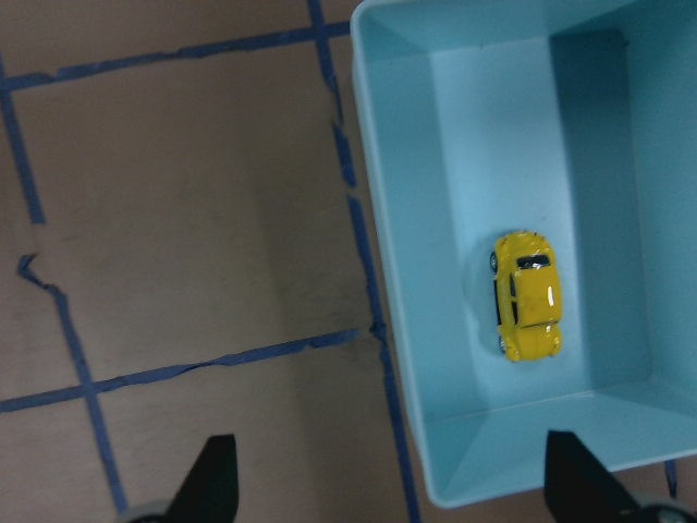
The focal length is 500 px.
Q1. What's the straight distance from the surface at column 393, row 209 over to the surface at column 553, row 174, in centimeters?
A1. Approx. 13.5 cm

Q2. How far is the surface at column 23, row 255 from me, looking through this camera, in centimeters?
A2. Approx. 38.4 cm

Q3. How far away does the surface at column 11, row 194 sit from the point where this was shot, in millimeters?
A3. Approx. 377 mm

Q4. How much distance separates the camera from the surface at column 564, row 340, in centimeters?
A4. Approx. 43.2 cm

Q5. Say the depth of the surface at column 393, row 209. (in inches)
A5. Approx. 15.9 in

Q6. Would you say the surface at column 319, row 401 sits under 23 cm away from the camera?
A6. Nope

